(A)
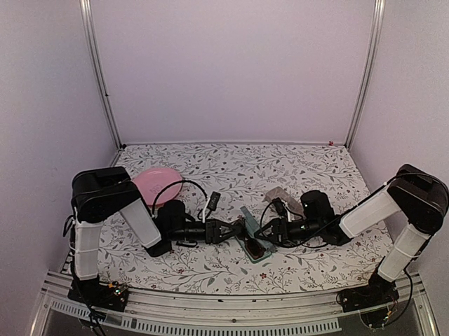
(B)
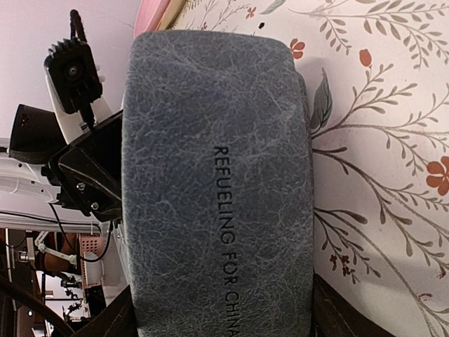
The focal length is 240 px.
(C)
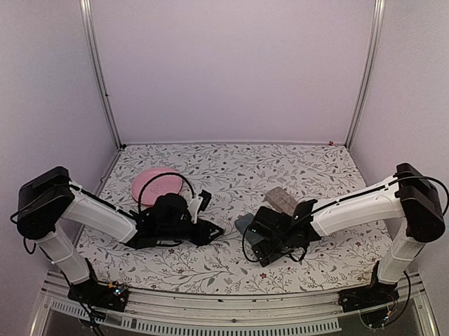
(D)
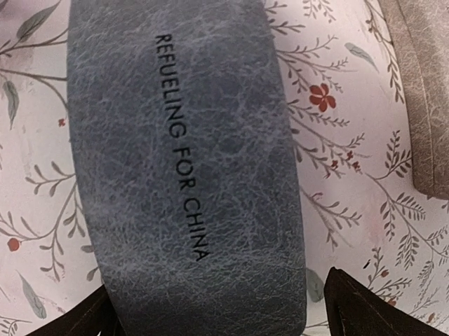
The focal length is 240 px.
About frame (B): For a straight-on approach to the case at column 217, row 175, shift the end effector 0.2 inches to the left and 2.0 inches up.
